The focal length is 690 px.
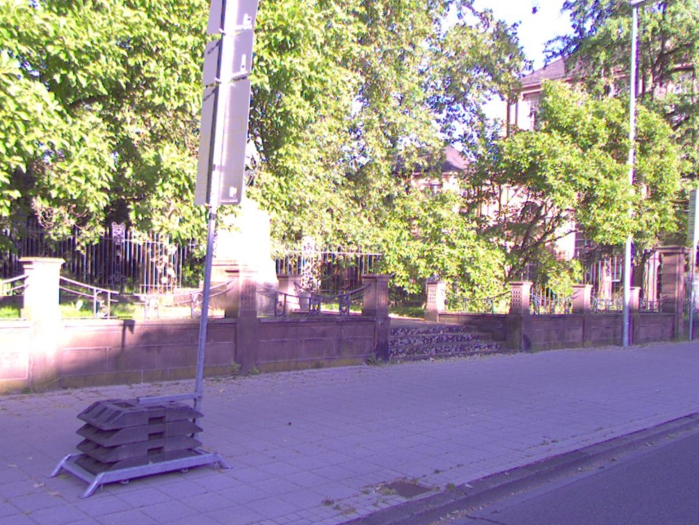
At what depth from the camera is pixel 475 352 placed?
13.8 meters

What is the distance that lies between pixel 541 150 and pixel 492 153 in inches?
106

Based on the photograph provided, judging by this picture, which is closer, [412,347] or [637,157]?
[412,347]

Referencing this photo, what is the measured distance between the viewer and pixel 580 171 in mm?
17744

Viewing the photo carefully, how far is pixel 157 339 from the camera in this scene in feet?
28.5

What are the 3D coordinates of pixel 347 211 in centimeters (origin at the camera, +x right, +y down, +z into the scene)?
(-19, -254, 3629)

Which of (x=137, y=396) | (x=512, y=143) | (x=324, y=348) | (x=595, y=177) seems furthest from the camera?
(x=512, y=143)

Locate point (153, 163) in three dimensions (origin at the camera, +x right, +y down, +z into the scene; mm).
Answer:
(-2338, -1137, 8034)

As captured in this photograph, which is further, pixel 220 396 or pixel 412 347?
pixel 412 347

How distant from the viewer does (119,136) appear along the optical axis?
10921 mm

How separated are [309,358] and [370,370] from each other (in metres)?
0.95

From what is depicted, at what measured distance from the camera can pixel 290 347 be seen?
1039 centimetres

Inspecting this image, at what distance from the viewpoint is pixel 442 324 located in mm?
15094

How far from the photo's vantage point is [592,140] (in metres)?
20.2

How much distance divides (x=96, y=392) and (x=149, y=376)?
1.13 meters

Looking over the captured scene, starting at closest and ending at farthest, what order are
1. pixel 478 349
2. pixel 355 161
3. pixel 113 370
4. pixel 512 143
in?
pixel 113 370
pixel 478 349
pixel 512 143
pixel 355 161

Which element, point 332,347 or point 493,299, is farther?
point 493,299

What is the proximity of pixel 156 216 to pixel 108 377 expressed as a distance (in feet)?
6.58

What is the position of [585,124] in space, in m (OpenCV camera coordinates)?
(6.15, -3.47, 19.27)

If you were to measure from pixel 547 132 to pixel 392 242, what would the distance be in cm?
488

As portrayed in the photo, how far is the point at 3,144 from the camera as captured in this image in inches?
226

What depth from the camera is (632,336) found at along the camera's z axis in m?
18.7

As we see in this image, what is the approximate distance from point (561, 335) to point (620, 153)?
603 cm
